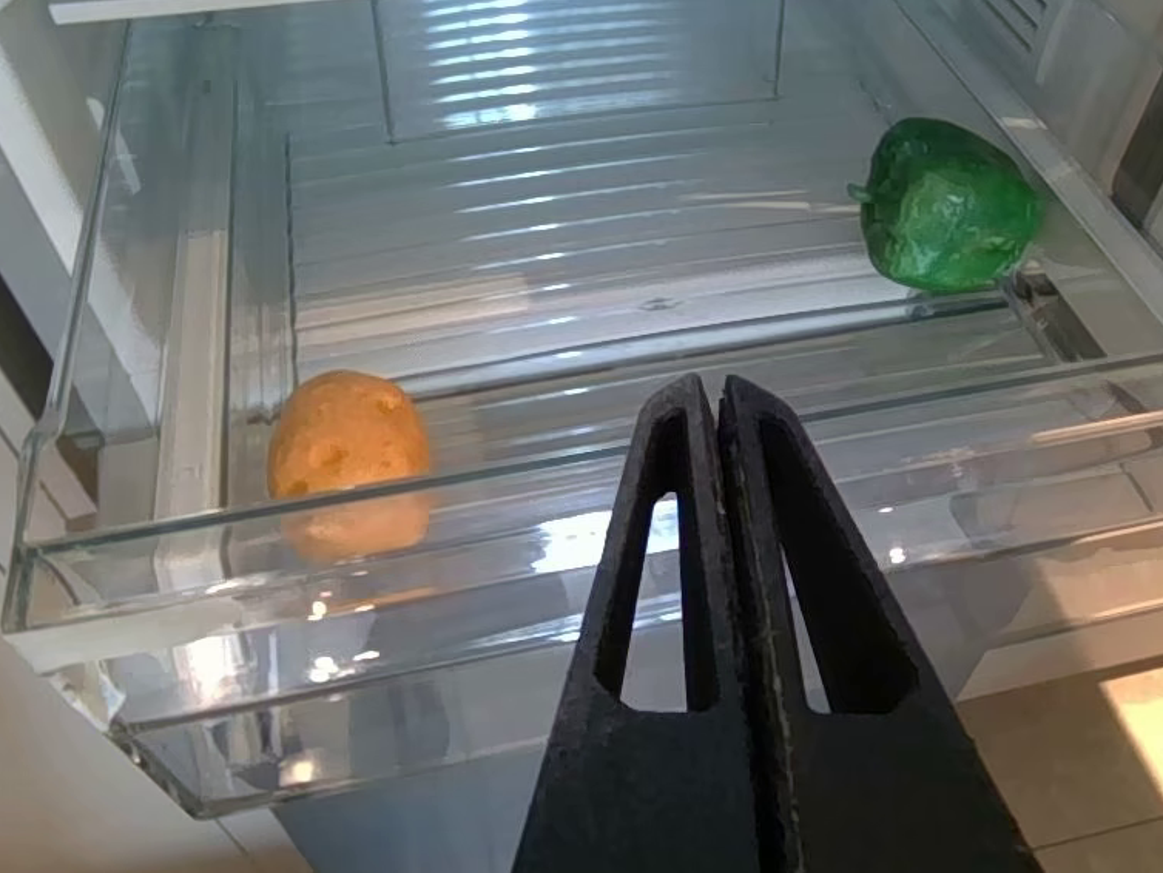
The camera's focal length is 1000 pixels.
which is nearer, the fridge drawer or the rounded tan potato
fridge drawer

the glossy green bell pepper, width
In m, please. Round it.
0.09

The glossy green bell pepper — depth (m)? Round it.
0.46

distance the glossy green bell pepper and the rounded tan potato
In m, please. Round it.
0.29

